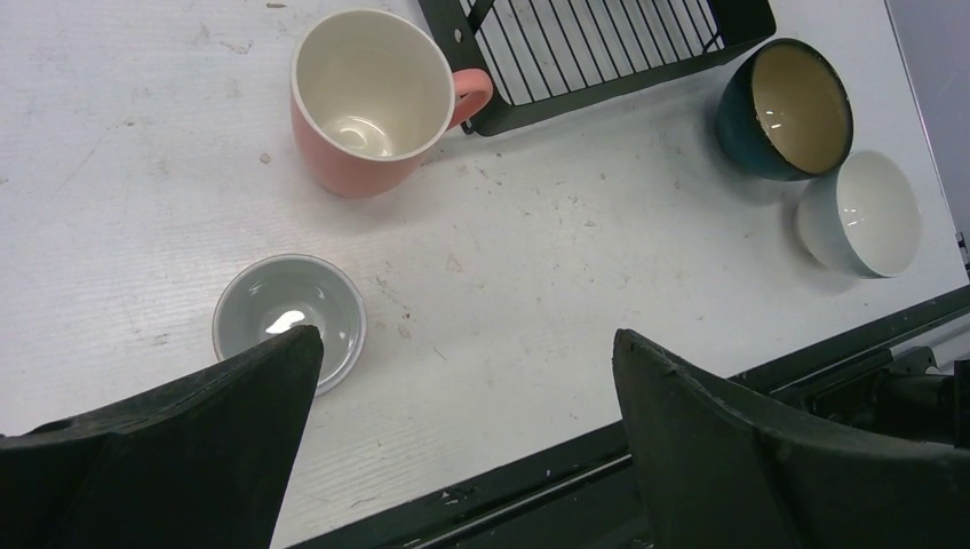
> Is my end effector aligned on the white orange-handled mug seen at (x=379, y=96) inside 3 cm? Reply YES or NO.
NO
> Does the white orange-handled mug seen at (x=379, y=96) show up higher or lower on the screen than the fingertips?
higher
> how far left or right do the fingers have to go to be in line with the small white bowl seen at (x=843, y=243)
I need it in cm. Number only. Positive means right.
31.5
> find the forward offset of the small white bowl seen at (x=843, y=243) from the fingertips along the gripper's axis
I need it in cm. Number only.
21.5
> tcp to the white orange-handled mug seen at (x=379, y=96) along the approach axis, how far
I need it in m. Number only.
0.206
